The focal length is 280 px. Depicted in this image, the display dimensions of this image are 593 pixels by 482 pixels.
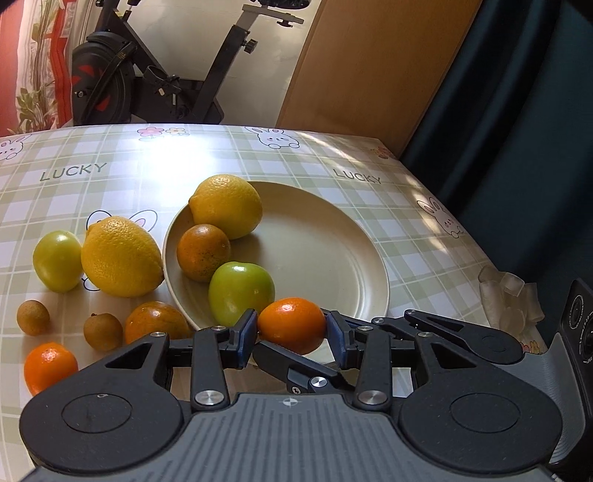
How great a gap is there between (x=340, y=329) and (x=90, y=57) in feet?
4.20

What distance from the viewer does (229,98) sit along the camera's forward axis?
116.6cm

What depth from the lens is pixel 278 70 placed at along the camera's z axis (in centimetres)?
111.1

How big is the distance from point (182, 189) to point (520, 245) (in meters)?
0.54

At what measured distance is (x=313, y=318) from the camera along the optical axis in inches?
5.52

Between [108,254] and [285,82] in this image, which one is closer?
[108,254]

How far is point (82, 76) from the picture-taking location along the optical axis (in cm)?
73.2

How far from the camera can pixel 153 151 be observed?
1.034ft

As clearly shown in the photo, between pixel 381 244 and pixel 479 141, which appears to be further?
pixel 479 141

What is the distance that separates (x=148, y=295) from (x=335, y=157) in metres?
0.37

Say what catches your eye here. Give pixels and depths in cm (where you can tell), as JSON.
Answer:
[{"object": "bench", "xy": [333, 156], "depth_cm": 44.6}, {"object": "dark curtain", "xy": [519, 111]}]

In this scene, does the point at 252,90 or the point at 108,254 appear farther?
the point at 252,90

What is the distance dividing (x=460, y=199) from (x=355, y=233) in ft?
1.22

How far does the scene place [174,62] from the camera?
3.257 ft

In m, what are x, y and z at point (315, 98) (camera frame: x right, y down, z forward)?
(0.057, -0.343, 0.562)

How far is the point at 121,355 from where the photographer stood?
0.246 ft

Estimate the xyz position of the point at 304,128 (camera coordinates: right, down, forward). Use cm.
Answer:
(3.3, -29.0, 62.1)

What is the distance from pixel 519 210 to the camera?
0.36m
